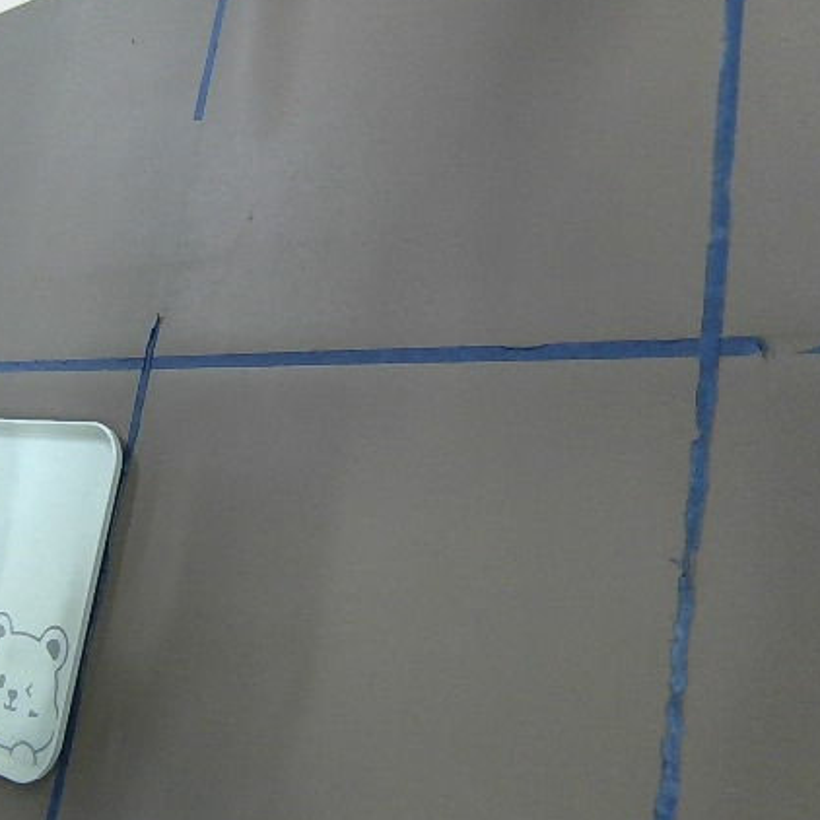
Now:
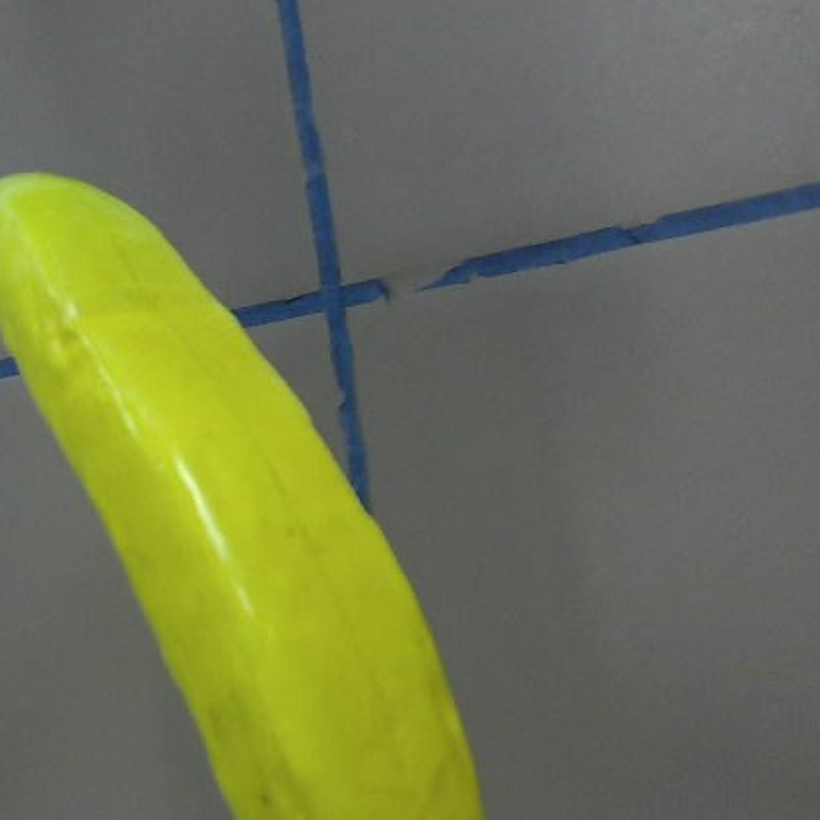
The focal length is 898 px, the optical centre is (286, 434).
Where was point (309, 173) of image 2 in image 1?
[714, 236]
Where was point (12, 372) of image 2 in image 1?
[403, 360]
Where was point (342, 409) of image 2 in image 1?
[695, 444]
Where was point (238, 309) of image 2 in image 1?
[615, 342]
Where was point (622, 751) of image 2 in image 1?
out of view
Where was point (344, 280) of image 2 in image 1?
[725, 333]
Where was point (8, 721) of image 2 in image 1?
[331, 640]
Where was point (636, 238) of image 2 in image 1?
out of view
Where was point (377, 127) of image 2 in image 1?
[790, 204]
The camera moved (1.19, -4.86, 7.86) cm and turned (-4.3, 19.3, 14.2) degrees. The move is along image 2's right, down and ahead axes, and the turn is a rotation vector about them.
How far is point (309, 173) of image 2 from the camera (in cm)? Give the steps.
Match in image 1: (714, 236)
Lens distortion: small
With the camera's turn undone = (714, 236) rotated by (4.3, -19.3, -14.2) degrees = (327, 127)
Shift in y = 127 - 173 = -46 px
Pixels from centre = 127 - 434 = -307 px
Depth = (focal length × move down - pixels from centre × move ahead) / shift = (898 × (-4.86) - (-307) × 7.86) / (-46) = (-4364.28 - (-2413.02)) / (-46) = -1951.26 / (-46) = 42.4 cm
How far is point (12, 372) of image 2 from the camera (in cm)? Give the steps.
Match in image 1: (403, 360)
Lens distortion: small
With the camera's turn undone = (403, 360) rotated by (4.3, -19.3, -14.2) degrees = (69, 301)
Shift in y = 301 - 372 = -71 px
Pixels from centre = 301 - 434 = -133 px
Depth = (focal length × move down - pixels from centre × move ahead) / shift = (898 × (-4.86) - (-133) × 7.86) / (-71) = (-4364.28 - (-1045.38)) / (-71) = -3318.9 / (-71) = 46.7 cm
